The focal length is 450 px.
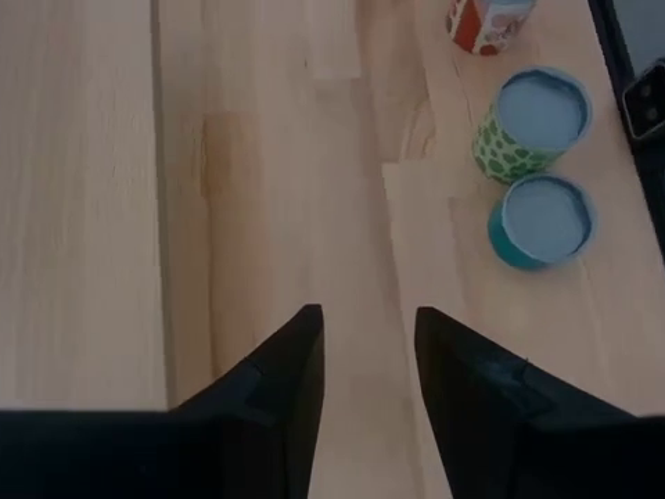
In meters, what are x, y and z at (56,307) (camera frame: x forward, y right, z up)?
(0.183, -0.113, -0.024)

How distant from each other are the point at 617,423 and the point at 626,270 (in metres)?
0.334

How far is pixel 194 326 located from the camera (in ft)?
1.059

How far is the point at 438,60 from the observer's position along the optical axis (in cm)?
37.3

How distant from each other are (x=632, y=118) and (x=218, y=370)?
35.9 centimetres

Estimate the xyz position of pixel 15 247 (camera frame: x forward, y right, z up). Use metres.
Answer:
(0.191, -0.135, 0.001)

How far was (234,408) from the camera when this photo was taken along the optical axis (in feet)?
0.194

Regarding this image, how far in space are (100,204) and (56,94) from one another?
6.1cm

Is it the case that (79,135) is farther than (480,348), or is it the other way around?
(79,135)

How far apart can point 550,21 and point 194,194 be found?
13.04 inches

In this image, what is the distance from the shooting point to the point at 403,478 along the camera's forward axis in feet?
0.958

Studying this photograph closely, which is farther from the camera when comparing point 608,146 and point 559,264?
point 608,146

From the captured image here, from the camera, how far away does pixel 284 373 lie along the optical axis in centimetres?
7.0

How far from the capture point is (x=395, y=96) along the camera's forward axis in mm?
365

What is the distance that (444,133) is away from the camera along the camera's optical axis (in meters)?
0.355

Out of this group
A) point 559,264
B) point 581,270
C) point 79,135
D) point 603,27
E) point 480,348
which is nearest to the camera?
point 480,348

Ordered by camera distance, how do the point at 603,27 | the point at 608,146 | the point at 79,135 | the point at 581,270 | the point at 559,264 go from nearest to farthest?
the point at 79,135, the point at 559,264, the point at 581,270, the point at 608,146, the point at 603,27

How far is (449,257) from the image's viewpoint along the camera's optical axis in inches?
12.95

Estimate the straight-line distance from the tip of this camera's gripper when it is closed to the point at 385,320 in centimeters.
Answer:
21.4

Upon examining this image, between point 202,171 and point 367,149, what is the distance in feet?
0.430

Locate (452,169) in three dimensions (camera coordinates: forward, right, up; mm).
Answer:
(347, 93, 62)

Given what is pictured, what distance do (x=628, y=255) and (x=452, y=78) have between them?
0.632 feet

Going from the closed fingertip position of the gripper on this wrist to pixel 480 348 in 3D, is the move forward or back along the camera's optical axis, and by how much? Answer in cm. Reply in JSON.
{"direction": "back", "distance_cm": 2.8}

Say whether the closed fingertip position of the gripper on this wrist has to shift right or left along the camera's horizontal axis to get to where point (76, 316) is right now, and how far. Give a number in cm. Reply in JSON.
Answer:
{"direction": "left", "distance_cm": 11.5}

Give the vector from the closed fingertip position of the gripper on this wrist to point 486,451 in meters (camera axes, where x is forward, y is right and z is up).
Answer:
(-0.039, 0.013, -0.012)

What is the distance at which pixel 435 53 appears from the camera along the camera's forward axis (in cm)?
37.4

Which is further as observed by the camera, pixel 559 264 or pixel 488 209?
pixel 488 209
